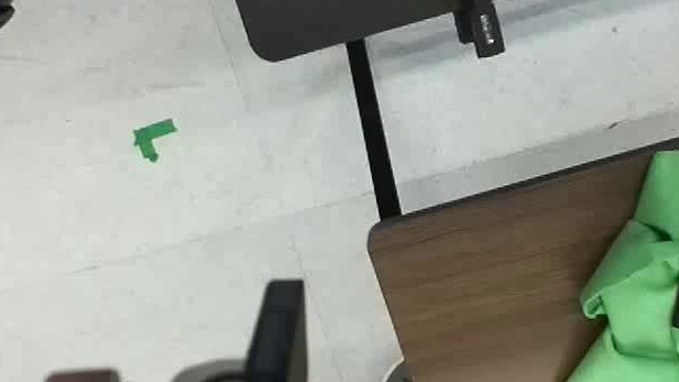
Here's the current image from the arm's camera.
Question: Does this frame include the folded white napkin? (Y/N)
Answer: N

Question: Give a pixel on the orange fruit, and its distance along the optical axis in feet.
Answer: Not visible

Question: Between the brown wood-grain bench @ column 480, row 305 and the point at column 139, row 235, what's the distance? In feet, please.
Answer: 3.0

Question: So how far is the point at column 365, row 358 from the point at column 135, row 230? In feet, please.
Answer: 1.6

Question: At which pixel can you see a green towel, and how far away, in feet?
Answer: column 642, row 322, 2.1 feet

